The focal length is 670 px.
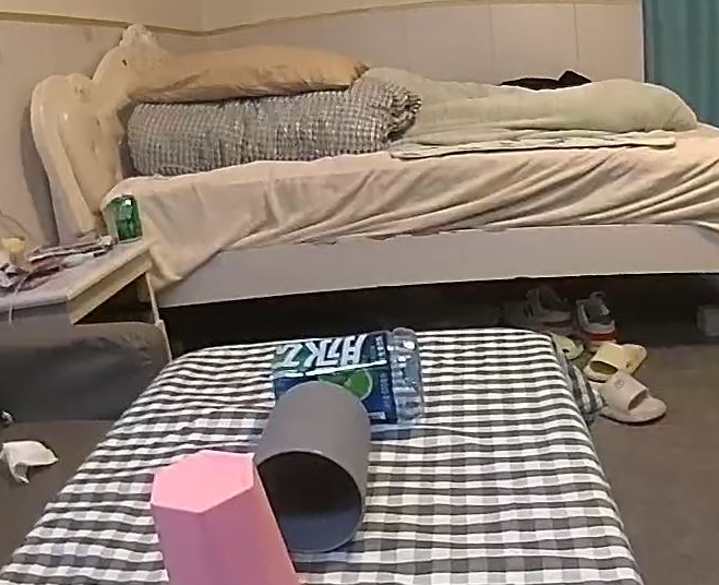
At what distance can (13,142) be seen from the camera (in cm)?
168.1

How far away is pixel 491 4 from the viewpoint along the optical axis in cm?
297.5

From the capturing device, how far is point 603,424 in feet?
4.700

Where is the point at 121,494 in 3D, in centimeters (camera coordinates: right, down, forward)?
(-17.7, 14.0, 45.4)

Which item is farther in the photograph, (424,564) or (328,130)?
(328,130)

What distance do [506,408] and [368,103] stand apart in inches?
61.34

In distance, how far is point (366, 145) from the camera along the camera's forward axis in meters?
1.860

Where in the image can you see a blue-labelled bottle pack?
(349, 369)

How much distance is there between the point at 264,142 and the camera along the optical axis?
1910 mm

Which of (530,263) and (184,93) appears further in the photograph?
(184,93)

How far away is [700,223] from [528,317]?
0.598 metres

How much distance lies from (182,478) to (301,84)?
1.811 m

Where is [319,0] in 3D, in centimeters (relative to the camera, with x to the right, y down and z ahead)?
(-22.4, -142.6, 306.1)

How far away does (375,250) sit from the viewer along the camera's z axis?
175.8 centimetres

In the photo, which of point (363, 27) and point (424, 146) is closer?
point (424, 146)

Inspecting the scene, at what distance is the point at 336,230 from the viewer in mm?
1777

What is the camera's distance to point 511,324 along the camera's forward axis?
2.030m

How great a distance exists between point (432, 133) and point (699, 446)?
1288 mm
